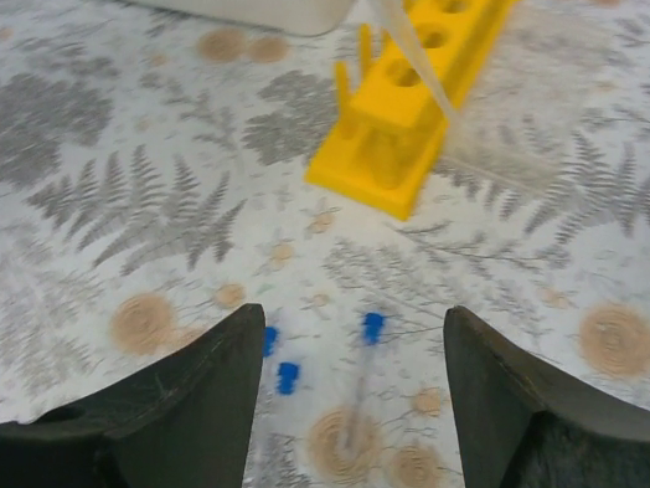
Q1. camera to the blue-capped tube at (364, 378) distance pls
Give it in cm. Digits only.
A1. 31.4

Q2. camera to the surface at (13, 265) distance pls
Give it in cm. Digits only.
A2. 37.2

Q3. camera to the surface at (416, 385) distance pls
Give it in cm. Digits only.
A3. 30.9

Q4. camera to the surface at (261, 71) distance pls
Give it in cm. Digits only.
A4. 43.1

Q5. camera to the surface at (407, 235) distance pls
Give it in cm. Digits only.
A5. 35.4

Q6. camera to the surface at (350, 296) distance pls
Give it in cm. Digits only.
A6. 33.9

